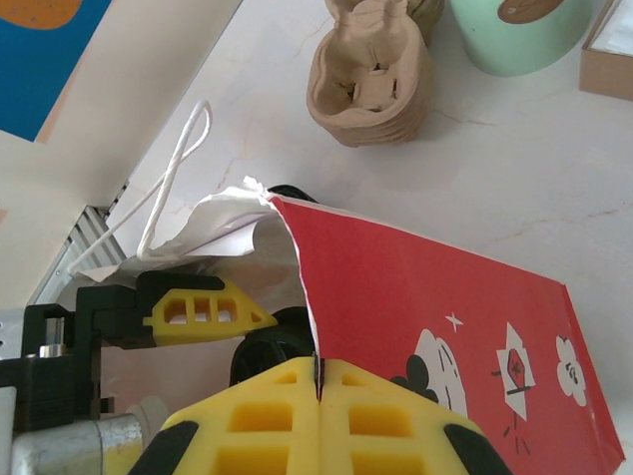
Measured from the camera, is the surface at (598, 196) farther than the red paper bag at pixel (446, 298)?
yep

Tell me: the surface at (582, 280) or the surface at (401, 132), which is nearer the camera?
surface at (582, 280)

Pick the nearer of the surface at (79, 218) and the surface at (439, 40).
surface at (439, 40)

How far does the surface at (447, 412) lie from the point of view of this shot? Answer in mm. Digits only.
66

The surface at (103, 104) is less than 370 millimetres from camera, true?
nope

